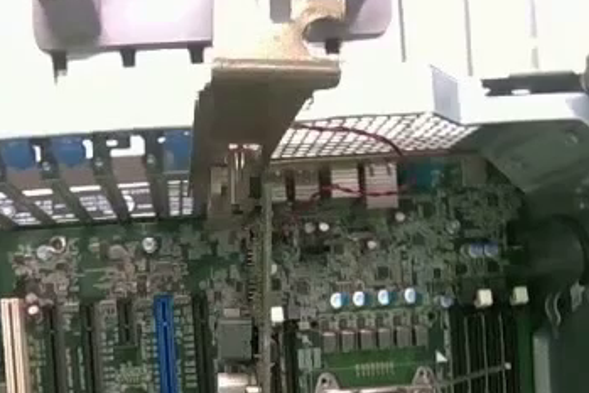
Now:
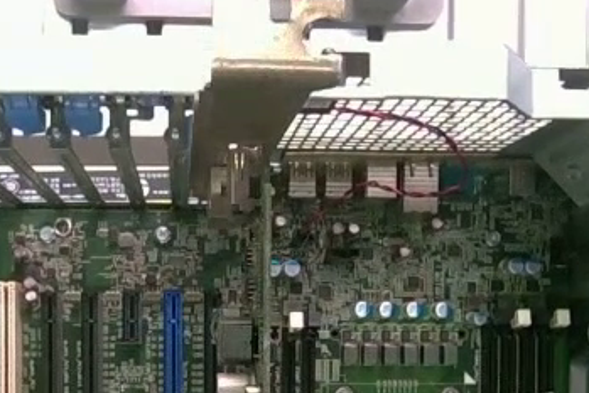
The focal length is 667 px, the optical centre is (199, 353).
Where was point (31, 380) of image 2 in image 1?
[38, 387]
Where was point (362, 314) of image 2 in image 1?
[337, 305]
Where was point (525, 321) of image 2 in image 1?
[487, 300]
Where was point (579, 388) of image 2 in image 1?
[542, 359]
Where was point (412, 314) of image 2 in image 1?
[383, 301]
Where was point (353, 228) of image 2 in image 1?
[323, 226]
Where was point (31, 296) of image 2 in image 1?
[33, 310]
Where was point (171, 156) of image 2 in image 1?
[149, 177]
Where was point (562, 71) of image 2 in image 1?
[485, 81]
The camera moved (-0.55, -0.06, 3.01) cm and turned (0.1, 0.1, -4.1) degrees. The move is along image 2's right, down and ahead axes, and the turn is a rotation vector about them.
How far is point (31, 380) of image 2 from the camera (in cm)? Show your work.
Same point in image 1: (38, 387)
Lens distortion: small
With the camera's turn undone = (38, 387) rotated by (-0.1, -0.1, 4.1) degrees = (35, 377)
Parallax in x = 35 - 31 = 4 px, too small to triangulate
Estimated depth: about 33.8 cm
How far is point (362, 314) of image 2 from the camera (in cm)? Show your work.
Same point in image 1: (337, 305)
Lens distortion: small
With the camera's turn undone = (337, 305) rotated by (-0.1, -0.1, 4.1) degrees = (339, 316)
Parallax in x = 339 - 362 = -23 px
Pixels from centre = 339 - 199 = 140 px
Depth = (focal length * move right - pixels from centre * move ahead) / parallax = (667 * (-0.55) - 140 * 3.01) / (-23) = (-366.85 - 421.4) / (-23) = -788.25 / (-23) = 34.3 cm
